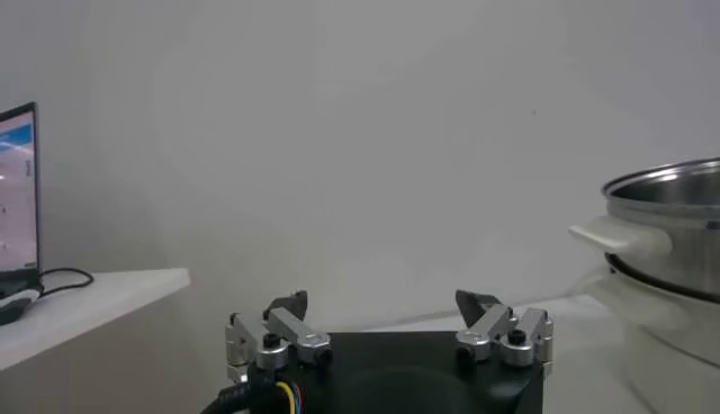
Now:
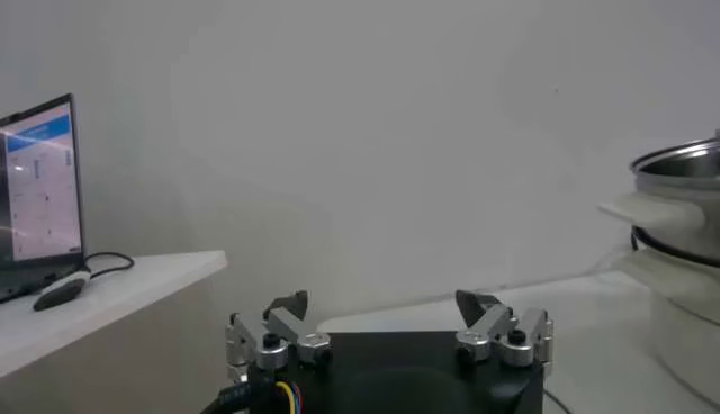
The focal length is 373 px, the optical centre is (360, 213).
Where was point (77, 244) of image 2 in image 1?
[33, 259]
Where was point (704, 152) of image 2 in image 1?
[674, 176]
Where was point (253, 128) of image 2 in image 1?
[229, 143]
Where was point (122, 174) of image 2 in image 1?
[91, 187]
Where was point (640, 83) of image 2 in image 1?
[614, 108]
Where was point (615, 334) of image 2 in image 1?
[591, 360]
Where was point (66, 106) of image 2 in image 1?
[29, 115]
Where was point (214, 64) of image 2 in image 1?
[190, 77]
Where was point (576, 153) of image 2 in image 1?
[553, 175]
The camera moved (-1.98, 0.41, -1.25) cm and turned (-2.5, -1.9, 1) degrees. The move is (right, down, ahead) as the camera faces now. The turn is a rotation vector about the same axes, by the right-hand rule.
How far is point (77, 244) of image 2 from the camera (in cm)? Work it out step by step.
In image 1: (33, 259)
Lens distortion: small
Without the rotation = (33, 259) rotated by (2.5, 1.9, -1) degrees = (56, 247)
Parallax in x = 56 - 77 = -21 px
Pixels from centre = 56 - 360 = -304 px
Depth = (focal length × move right - pixels from centre × move ahead) / parallax = (373 × (-1.98) - (-304) × (-1.25)) / (-21) = (-738.54 - 380) / (-21) = -1118.54 / (-21) = 53.3 cm
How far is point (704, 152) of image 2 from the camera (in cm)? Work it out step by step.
In image 1: (674, 176)
Lens distortion: small
Without the rotation = (674, 176) rotated by (2.5, 1.9, -1) degrees = (697, 152)
Parallax in x = 697 - 704 = -7 px, too small to triangulate
Depth ≈ 42.7 cm
